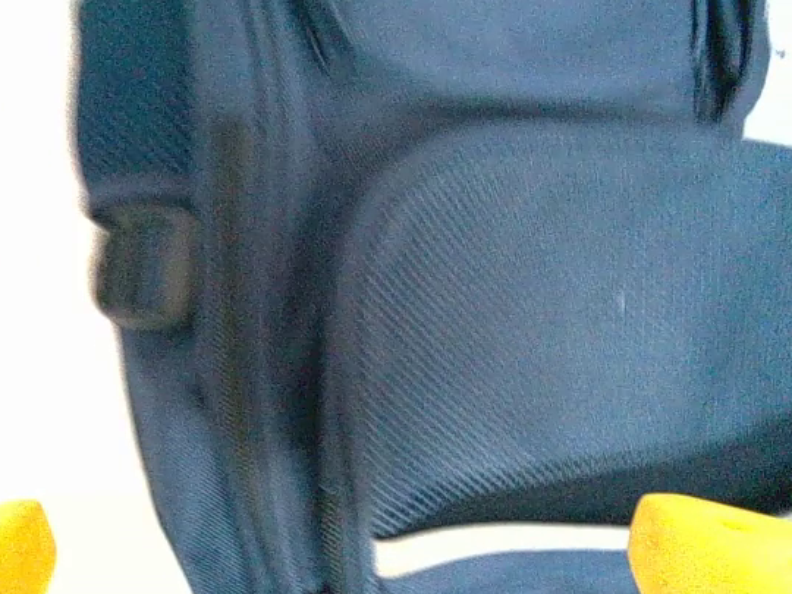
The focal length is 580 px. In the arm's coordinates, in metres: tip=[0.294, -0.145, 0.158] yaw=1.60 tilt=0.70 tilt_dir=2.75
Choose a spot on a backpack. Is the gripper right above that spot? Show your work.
Backpack: at (521, 299)
Spot straight below the gripper: (225, 455)
Offset right in the image: about 0.072 m
Offset up in the image: about 0.049 m
Image right, in the arm's axes = (cos(yaw), sin(yaw)) = (cos(1.60), sin(1.60)) = (-0.029, 1.000)
Image up, in the arm's axes = (-sin(yaw), cos(yaw)) = (-1.000, -0.029)
Move = offset right * image right + offset up * image up = 0.072 * (-0.029, 1.000) + 0.049 * (-1.000, -0.029) = (-0.051, 0.071) m
Goal = tip + move = (0.294, -0.145) + (-0.051, 0.071) = (0.243, -0.074) m
Length of the move = sqrt((-0.051)^2 + 0.071^2) = 0.087 m
Lined up (within 0.02 m)? 0.087 >= 0.02, so no
